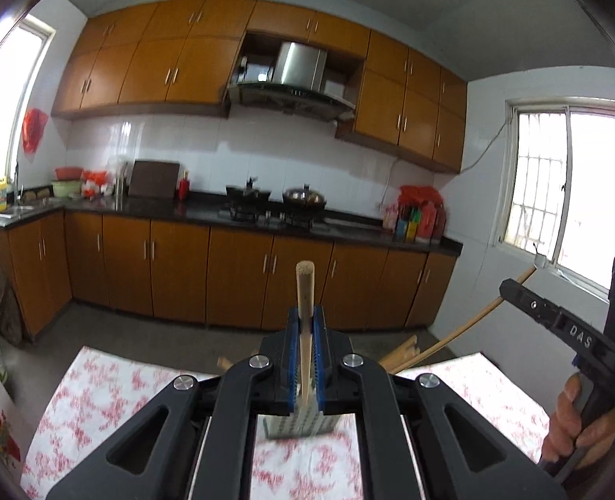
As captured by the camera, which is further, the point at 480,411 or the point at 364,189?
the point at 364,189

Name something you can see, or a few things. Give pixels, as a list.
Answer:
- counter [347, 227]
- upright wooden chopstick [305, 296]
- table [108, 395]

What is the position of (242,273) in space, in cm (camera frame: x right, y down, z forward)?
(-39.4, 14.5, 145.4)

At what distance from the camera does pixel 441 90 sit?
62.28 inches

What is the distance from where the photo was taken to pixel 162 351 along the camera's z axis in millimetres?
1192

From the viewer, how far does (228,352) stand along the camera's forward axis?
137.2 cm

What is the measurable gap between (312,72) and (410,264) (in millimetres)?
1583

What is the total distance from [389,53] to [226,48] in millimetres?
1234

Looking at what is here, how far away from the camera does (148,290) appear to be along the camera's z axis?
1.333 metres

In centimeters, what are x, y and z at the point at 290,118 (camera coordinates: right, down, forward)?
(-13.3, -105.3, 176.8)

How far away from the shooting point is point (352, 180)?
2.031 meters

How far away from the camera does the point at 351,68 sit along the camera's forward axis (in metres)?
1.586

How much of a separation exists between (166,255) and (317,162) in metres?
1.345

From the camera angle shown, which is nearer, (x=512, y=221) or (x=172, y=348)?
(x=172, y=348)

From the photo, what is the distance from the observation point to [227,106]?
4.827 feet

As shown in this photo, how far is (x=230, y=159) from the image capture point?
175.5 cm

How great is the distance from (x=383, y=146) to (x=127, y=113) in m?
2.121

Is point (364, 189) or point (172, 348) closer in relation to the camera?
point (172, 348)
